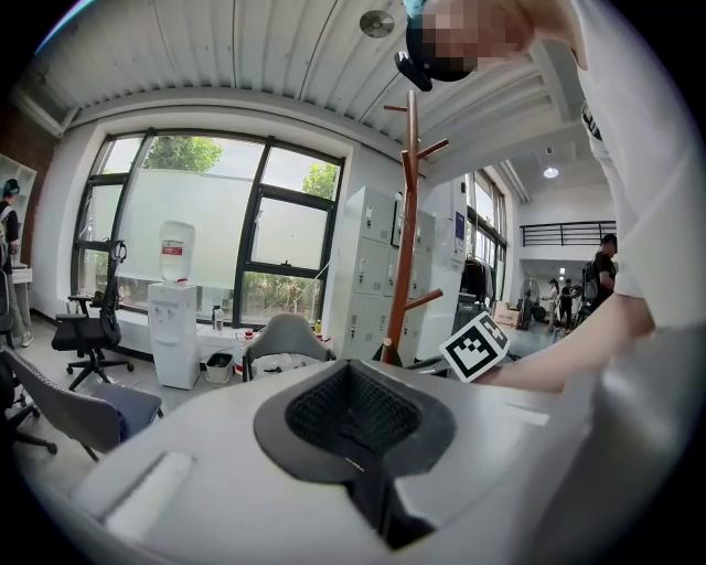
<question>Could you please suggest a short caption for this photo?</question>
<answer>Fisheye view of a bright workspace</answer>
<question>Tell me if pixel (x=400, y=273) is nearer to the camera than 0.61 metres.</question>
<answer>yes</answer>
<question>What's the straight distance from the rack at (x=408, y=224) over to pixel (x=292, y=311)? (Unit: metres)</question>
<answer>~1.80 metres</answer>
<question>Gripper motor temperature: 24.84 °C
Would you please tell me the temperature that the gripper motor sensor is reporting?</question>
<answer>The gripper motor temperature is 24.84 °C.</answer>
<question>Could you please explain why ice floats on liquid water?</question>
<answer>Ice floats because water expands as it freezes, making ice less dense than liquid water.</answer>
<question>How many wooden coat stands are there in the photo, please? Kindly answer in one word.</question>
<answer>One</answer>
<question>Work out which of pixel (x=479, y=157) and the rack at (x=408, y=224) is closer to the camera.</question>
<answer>The rack at (x=408, y=224) is in front.</answer>
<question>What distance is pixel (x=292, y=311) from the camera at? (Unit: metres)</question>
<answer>Roughly 1.89 metres.</answer>
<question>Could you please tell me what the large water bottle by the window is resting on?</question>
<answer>The large water bottle is on top of a white water dispenser.</answer>
